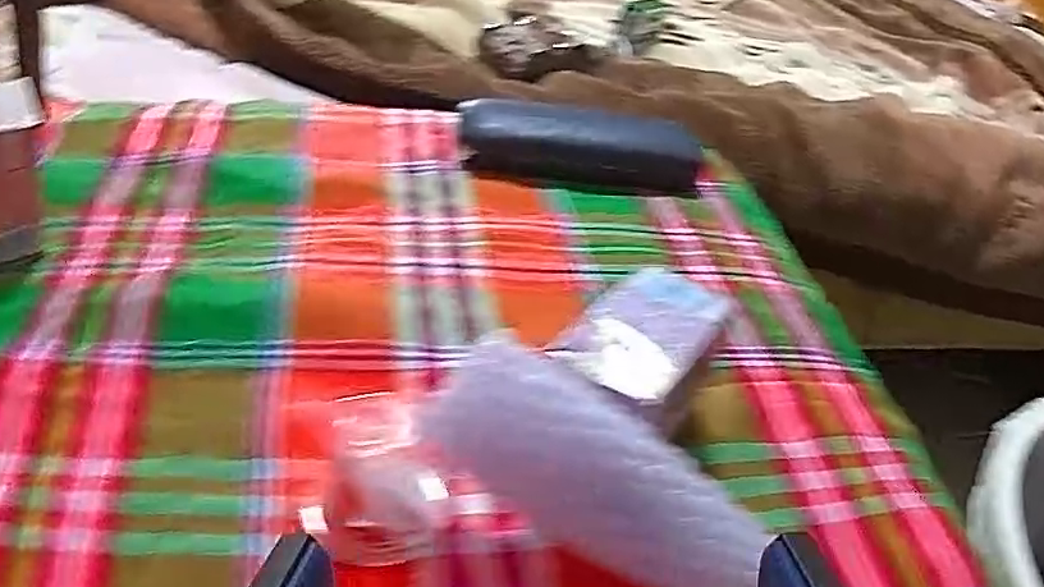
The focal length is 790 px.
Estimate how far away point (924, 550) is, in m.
0.263
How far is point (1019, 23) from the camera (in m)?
1.409
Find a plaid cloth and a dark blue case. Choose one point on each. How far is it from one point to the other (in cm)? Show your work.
Plaid cloth: pixel (51, 467), depth ≈ 22.2 cm
Dark blue case: pixel (582, 146), depth ≈ 43.7 cm
Difference across the image ≈ 23.9 cm
Depth difference = 43.7 - 22.2 = 21.5 cm
Distance = √(difference across the image² + depth difference²) = √(23.9² + 21.5²) = 32.1 cm
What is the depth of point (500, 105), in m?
0.447
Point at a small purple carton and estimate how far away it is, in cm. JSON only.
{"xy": [653, 344], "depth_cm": 24.8}
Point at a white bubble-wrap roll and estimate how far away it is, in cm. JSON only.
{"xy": [601, 486], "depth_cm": 21.1}
